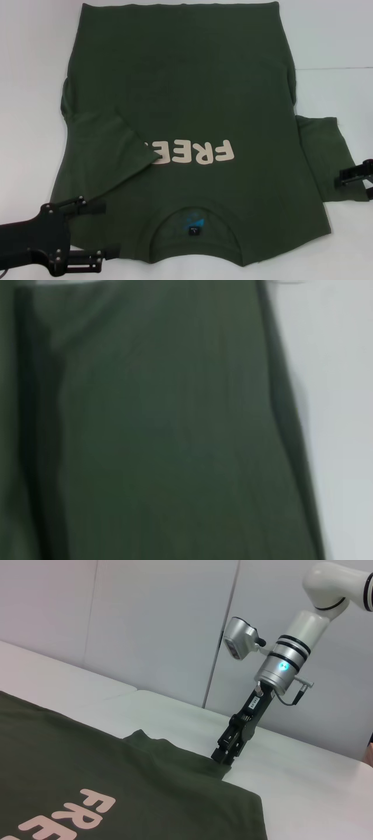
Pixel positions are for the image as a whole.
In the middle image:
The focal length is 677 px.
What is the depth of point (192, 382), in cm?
21.7
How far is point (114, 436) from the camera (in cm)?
22.7
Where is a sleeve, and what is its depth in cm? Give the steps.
Position in the image: (172, 510)
Endpoints: (43, 550), (313, 501)
Size in pixels = √((313 − 43)² + (550 − 501)²) = 274 px
True size ≈ 8.9 cm
Distance from the camera = focal length × true size / size in pixels = 677 × 8.9 / 274 = 22.0 cm
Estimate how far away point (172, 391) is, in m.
0.220
